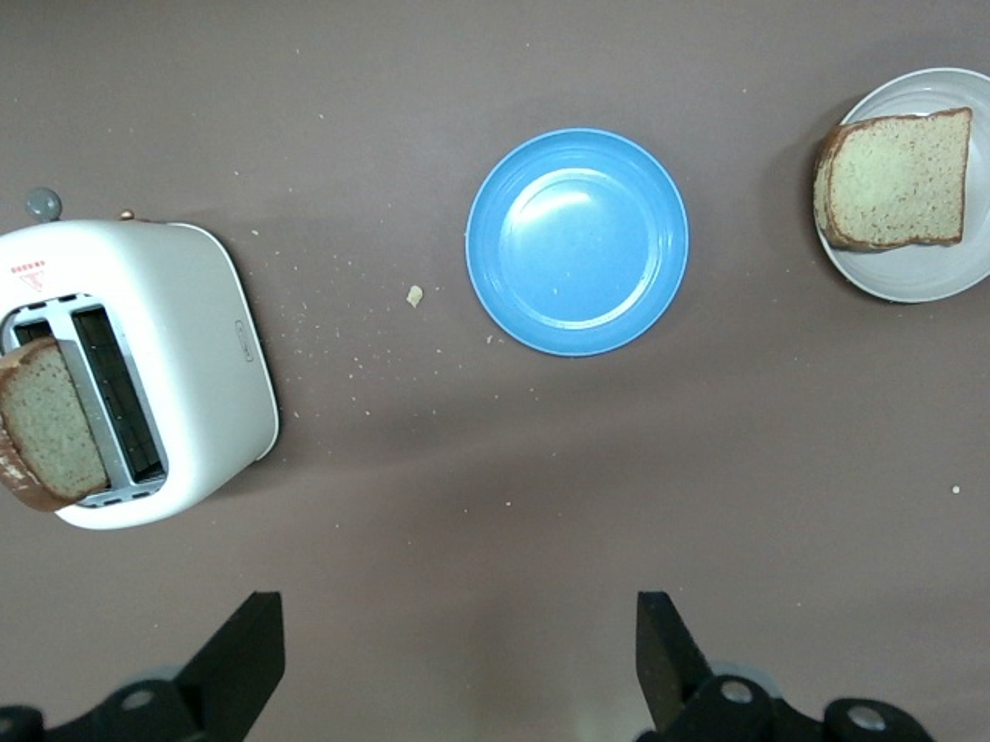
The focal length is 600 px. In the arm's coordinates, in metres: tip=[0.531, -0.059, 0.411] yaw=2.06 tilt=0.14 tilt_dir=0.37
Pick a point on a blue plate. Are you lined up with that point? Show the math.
Blue plate: pixel (579, 220)
Spot straight below the gripper: (496, 345)
Gap right in the picture ~ 0.078 m
Gap up in the picture ~ 0.114 m
Picture right, in the arm's axes = (cos(yaw), sin(yaw)) = (cos(2.06), sin(2.06)) = (-0.470, 0.883)
Picture up, in the arm's axes = (-sin(yaw), cos(yaw)) = (-0.883, -0.470)
Move = gap right * picture right + gap up * picture up = 0.078 * (-0.470, 0.883) + 0.114 * (-0.883, -0.470) = (-0.137, 0.015) m
Goal = tip + move = (0.531, -0.059) + (-0.137, 0.015) = (0.394, -0.044) m
Distance to move = sqrt((-0.137)**2 + 0.015**2) = 0.138 m
Lined up (within 0.02 m)? 0.138 >= 0.02, so no
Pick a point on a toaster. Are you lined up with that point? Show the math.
Toaster: pixel (143, 305)
Spot straight below the gripper: (496, 345)
Gap right in the picture ~ -0.239 m
Gap up in the picture ~ 0.059 m
Picture right, in the arm's axes = (cos(yaw), sin(yaw)) = (cos(2.06), sin(2.06)) = (-0.470, 0.883)
Picture up, in the arm's axes = (-sin(yaw), cos(yaw)) = (-0.883, -0.470)
Move = gap right * picture right + gap up * picture up = -0.239 * (-0.470, 0.883) + 0.059 * (-0.883, -0.470) = (0.060, -0.239) m
Goal = tip + move = (0.531, -0.059) + (0.060, -0.239) = (0.591, -0.298) m
Distance to move = sqrt(0.060**2 + (-0.239)**2) = 0.246 m
Lined up (within 0.02 m)? 0.246 >= 0.02, so no
